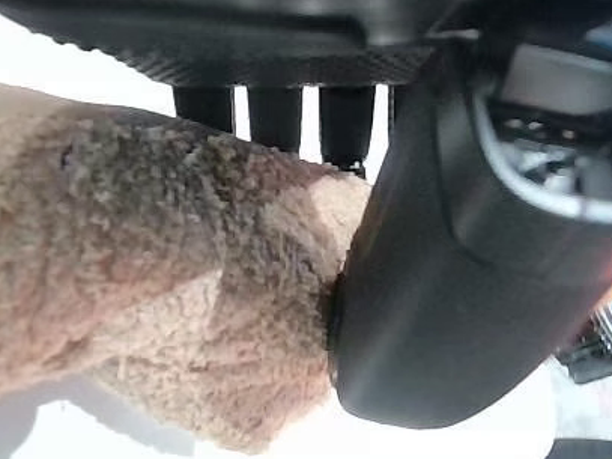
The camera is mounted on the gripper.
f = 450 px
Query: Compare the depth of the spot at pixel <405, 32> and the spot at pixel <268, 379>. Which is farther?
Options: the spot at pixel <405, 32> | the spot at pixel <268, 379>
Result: the spot at pixel <268, 379>
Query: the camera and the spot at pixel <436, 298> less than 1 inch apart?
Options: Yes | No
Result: No
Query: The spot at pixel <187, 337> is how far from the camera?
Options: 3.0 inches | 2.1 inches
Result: 3.0 inches
